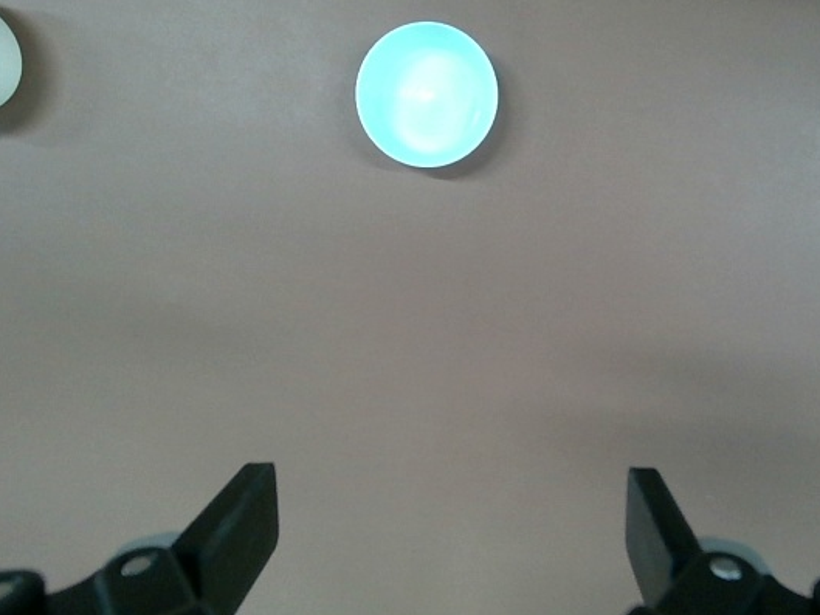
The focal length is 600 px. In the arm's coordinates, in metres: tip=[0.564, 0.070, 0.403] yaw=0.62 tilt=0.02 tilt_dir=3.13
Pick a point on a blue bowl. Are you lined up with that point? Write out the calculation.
Blue bowl: at (427, 96)
Spot straight below the gripper: (489, 283)
Error right in the picture ≈ -0.053 m
Error up in the picture ≈ 0.169 m
Picture right, in the arm's axes = (cos(yaw), sin(yaw)) = (cos(0.62), sin(0.62)) = (0.814, 0.581)
Picture up, in the arm's axes = (-sin(yaw), cos(yaw)) = (-0.581, 0.814)
Move = error right × picture right + error up × picture up = -0.053 × (0.814, 0.581) + 0.169 × (-0.581, 0.814) = (-0.141, 0.107) m
Goal = tip + move = (0.564, 0.070) + (-0.141, 0.107) = (0.423, 0.177) m
Distance to move = √((-0.141)² + 0.107²) = 0.177 m
Lined up (within 0.02 m)? 0.177 ≥ 0.02, so no
